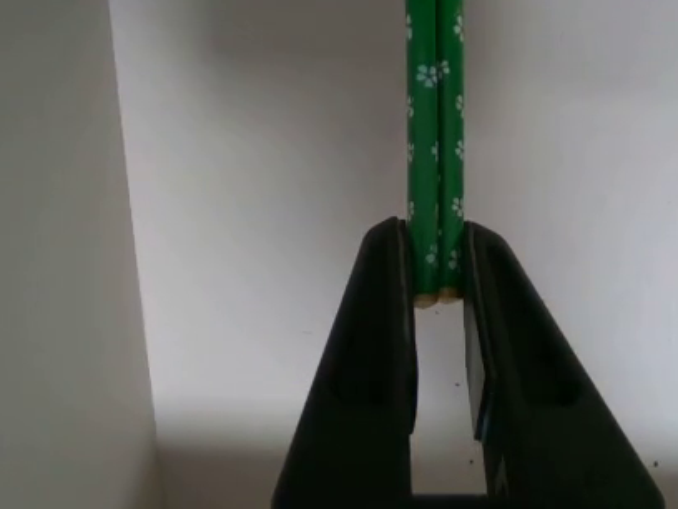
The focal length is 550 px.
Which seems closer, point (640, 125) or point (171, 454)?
point (640, 125)

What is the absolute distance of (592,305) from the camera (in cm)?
20.7

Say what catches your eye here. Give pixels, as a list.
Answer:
- green chopsticks (436, 90)

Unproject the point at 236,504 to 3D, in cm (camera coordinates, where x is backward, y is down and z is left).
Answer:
(-26.0, 11.7, 4.7)

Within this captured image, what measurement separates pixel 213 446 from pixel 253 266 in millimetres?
90

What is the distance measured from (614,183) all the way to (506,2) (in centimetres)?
7.6

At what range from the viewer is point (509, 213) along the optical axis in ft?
0.643

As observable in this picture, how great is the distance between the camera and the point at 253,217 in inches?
8.33

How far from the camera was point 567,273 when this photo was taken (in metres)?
0.203

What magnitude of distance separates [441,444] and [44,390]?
0.137 meters

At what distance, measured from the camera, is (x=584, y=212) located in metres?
0.197

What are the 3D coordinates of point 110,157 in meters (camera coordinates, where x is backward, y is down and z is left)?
(-0.200, -0.034, 0.080)

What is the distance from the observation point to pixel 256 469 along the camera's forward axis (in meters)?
0.253

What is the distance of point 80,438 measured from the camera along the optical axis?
0.199 m

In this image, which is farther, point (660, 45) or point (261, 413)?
point (261, 413)

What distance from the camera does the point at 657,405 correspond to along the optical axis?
8.46 inches

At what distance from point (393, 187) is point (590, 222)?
0.250 feet
